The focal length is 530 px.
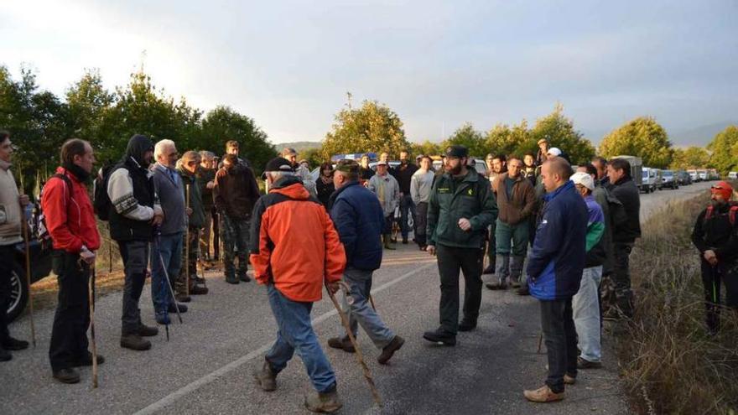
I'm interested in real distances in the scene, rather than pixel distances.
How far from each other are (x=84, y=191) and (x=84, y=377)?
1.70 m

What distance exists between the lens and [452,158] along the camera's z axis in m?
5.90

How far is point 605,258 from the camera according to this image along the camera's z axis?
5.16 m

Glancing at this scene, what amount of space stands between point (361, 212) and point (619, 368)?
9.56 ft

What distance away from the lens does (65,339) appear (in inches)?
183

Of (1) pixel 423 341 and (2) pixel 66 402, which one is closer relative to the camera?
(2) pixel 66 402

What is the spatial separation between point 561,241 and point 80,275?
4.24m

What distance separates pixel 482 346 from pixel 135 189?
4.07 m

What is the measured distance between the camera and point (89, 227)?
493 centimetres

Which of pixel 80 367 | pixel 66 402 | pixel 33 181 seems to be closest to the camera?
pixel 66 402

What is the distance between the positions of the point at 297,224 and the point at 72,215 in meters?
2.29

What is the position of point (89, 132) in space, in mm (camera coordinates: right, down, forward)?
(-14732, -3931, 27719)

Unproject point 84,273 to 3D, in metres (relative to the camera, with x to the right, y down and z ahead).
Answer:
(-2.61, 0.61, 4.82)

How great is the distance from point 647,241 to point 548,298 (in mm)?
8999

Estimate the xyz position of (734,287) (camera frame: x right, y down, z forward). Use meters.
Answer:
(4.41, 0.96, 6.36)

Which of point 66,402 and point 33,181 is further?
point 33,181

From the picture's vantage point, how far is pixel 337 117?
39.5 m

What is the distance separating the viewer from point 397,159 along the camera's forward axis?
34.6m

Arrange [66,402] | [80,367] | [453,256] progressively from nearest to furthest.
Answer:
1. [66,402]
2. [80,367]
3. [453,256]

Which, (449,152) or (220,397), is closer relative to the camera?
(220,397)

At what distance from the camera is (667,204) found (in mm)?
18891

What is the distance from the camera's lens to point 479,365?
202 inches

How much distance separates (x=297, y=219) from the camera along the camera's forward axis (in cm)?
399
